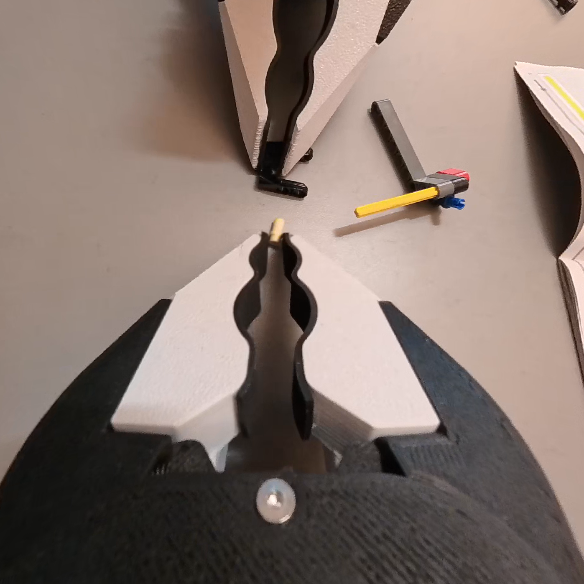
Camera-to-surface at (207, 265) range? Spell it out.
Fifteen centimetres
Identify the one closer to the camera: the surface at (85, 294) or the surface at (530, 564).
The surface at (530, 564)
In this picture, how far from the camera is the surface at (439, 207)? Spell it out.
Seventeen centimetres
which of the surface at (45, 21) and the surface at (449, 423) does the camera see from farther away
The surface at (45, 21)
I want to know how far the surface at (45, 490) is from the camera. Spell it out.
Five centimetres
